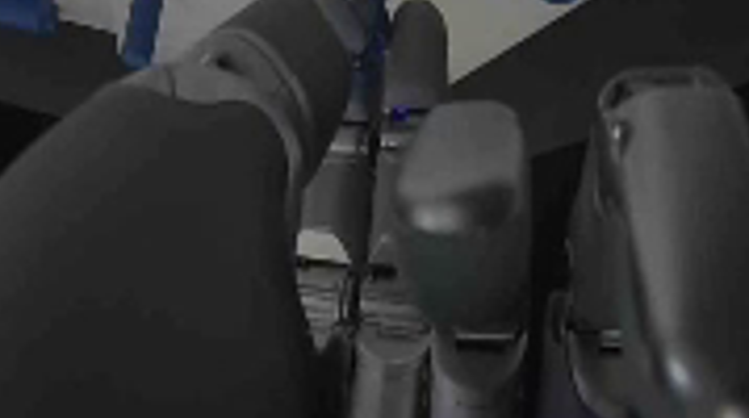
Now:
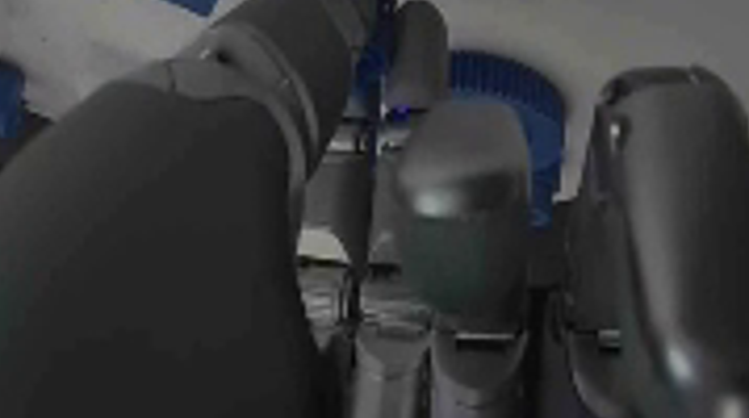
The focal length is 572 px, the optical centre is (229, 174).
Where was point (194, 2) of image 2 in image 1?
out of view
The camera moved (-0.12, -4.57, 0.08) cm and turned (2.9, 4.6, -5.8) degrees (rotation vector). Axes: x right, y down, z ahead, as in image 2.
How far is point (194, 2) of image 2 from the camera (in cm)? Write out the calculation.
Match in image 1: out of view, so can't triangulate
Estimated depth: about 13.7 cm
